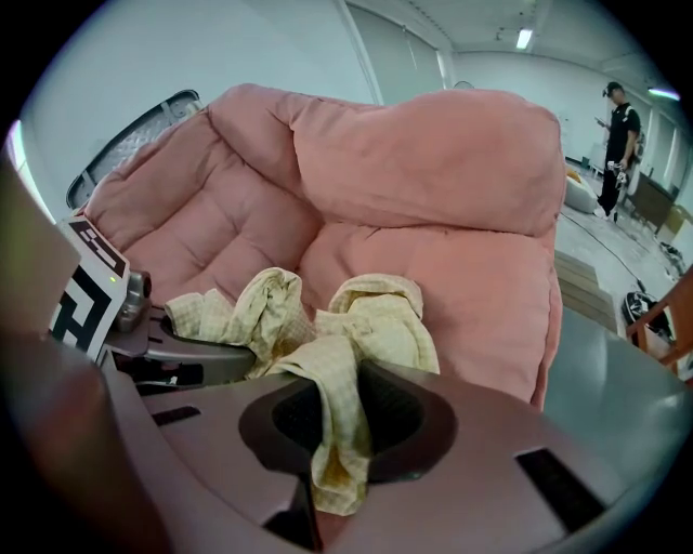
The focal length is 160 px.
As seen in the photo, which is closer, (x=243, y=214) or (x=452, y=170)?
(x=452, y=170)

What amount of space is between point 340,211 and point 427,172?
0.513 ft

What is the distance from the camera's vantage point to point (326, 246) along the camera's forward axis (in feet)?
0.961

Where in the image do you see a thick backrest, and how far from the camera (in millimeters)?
(433, 150), 135 millimeters

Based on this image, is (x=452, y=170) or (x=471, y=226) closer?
(x=452, y=170)

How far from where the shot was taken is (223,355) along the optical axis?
0.349 ft

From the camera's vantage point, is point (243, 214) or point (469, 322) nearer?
point (469, 322)

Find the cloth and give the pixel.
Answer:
[331, 423]

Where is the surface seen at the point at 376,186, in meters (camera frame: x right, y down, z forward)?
(0.036, -0.123, 0.200)

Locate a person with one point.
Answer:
(619, 134)

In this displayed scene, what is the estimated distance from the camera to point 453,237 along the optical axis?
0.179 meters

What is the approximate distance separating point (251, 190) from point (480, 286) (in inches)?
16.86

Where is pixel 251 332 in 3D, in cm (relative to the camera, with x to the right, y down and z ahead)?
(-8.4, 4.7, 12.5)

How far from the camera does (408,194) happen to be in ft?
0.590

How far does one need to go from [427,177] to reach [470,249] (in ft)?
0.313

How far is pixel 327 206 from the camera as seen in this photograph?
0.282m

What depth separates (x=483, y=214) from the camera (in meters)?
0.141

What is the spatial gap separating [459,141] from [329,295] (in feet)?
0.840

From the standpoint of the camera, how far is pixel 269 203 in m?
0.304

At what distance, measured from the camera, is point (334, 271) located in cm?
26.4
